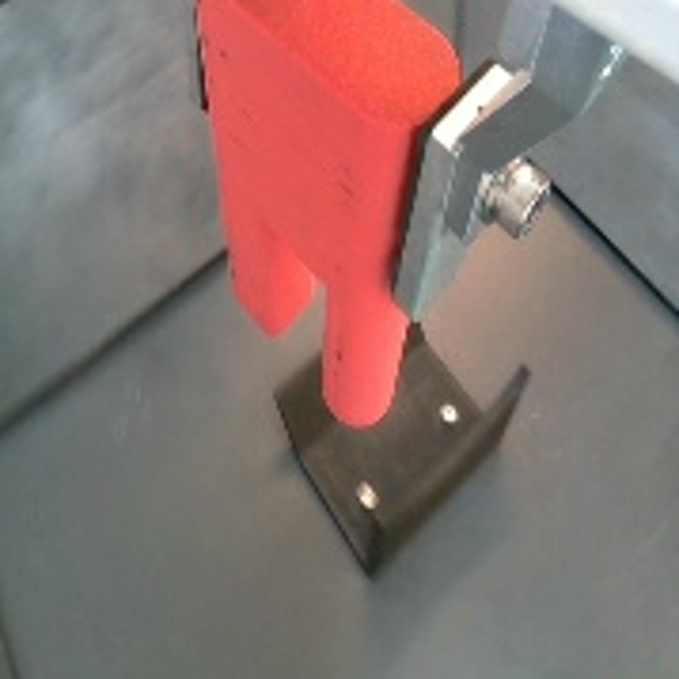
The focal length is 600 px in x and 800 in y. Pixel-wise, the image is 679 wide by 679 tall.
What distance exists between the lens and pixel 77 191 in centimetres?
42.5

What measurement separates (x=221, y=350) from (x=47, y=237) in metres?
0.145

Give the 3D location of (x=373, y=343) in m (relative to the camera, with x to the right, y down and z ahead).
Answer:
(0.009, 0.001, 0.170)

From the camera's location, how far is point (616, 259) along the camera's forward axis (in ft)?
1.667

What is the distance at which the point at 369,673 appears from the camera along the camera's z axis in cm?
37.1

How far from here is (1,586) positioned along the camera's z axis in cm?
37.7

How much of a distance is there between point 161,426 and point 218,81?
314 millimetres

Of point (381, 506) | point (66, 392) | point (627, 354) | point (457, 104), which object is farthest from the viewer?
point (627, 354)

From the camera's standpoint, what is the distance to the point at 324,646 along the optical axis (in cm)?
37.5

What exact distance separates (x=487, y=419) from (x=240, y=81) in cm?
27.3

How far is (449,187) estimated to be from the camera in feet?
0.373

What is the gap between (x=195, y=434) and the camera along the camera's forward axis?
0.428 metres

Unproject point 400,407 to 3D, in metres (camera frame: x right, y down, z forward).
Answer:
(0.042, 0.036, 0.435)

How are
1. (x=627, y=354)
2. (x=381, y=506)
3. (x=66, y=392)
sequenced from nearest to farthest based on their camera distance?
(x=381, y=506), (x=66, y=392), (x=627, y=354)

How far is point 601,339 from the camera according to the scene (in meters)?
0.475

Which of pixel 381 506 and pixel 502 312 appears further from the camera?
pixel 502 312

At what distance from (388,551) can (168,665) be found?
145mm

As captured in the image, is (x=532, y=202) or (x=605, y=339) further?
(x=605, y=339)

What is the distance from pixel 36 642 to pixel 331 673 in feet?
0.612

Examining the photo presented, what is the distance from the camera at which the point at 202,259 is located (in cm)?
47.5

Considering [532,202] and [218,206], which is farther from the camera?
[218,206]

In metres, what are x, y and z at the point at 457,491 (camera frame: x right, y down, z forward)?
(0.079, 0.077, 0.421)

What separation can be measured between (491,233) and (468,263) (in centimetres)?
3.4
